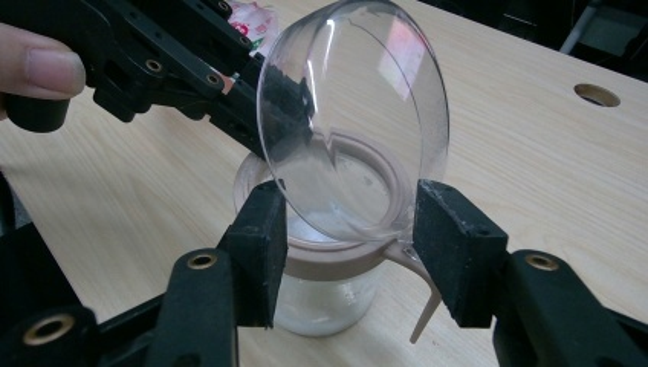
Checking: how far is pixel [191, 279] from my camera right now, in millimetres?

61 millimetres.

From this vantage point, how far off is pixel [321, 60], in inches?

Estimated at 3 inches.

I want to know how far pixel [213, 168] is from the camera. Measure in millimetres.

Pixel [213, 168] sits about 276 millimetres away.

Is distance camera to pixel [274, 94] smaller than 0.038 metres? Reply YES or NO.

NO

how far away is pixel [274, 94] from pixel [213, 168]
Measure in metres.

roughly 0.20 metres

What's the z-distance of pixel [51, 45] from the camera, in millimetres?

About 117 millimetres from the camera.

